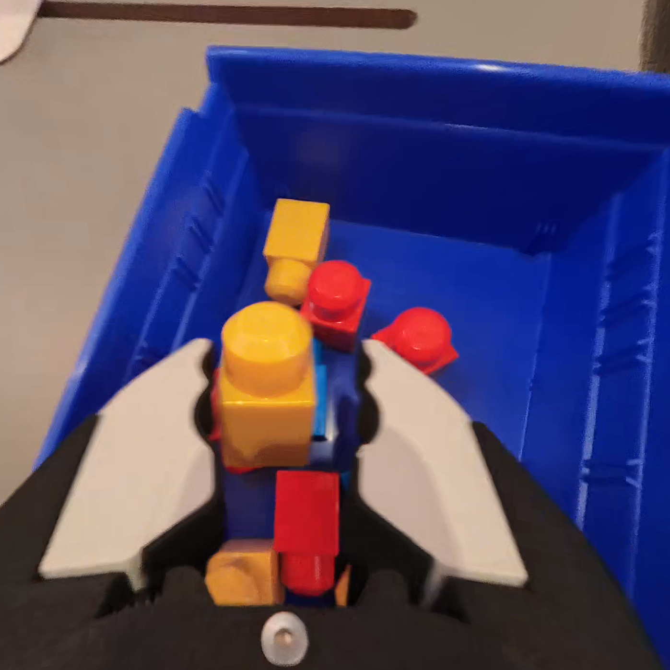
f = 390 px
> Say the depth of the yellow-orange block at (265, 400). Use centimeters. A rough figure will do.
About 11 centimeters.
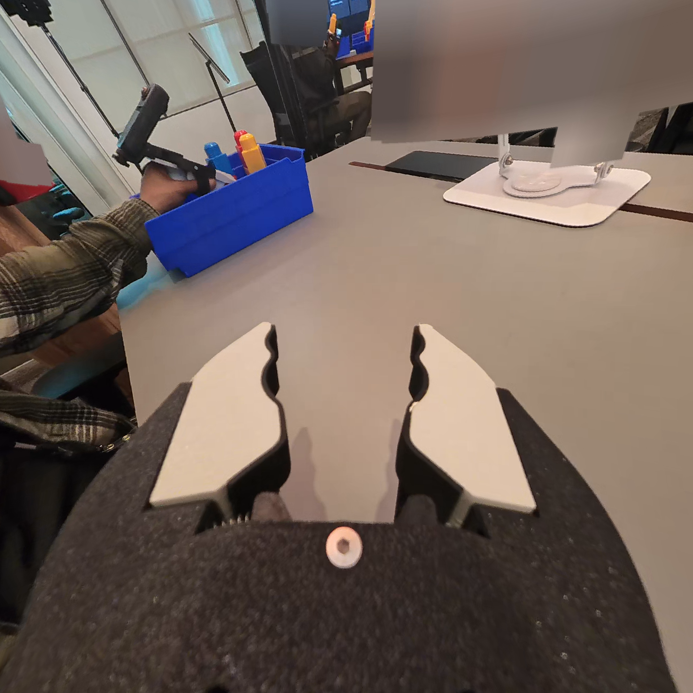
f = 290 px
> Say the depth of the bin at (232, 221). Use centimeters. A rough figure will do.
About 48 centimeters.
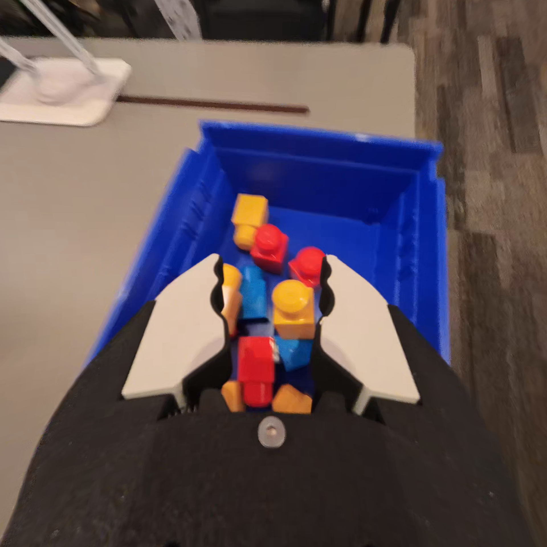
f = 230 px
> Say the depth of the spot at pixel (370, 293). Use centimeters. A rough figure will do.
About 10 centimeters.
